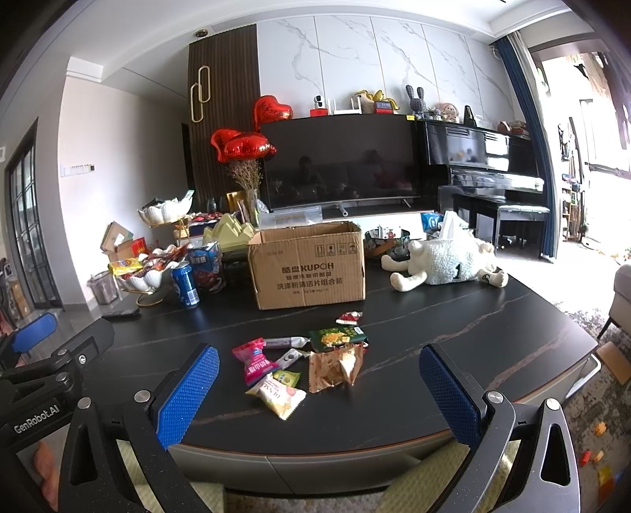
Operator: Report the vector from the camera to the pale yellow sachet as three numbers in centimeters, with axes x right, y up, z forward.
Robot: (-5.3, -16.2, 28.8)
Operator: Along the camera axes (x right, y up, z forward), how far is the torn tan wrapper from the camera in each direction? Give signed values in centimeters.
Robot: (2.2, -12.4, 30.6)
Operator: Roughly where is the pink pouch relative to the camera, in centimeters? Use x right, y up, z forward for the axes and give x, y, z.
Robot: (-9.8, -13.7, 34.4)
